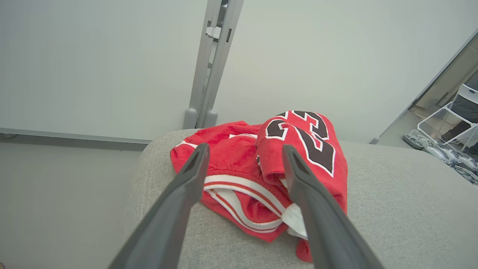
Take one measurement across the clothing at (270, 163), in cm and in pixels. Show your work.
Real span ≈ 15.8 cm
Endpoints: (232, 221), (304, 112)
Span in the image = √((304 − 232)² + (221 − 112)²) = 131 px
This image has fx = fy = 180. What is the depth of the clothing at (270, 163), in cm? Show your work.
Distance from the camera = focal length × real span / span in the image = 180 × 15.8 / 131 = 21.7 cm
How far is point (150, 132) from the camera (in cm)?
68.4
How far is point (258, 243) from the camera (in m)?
0.224
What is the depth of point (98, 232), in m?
0.498
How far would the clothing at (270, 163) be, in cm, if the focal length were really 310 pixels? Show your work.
Distance from the camera = focal length × real span / span in the image = 310 × 15.8 / 131 = 37.4 cm
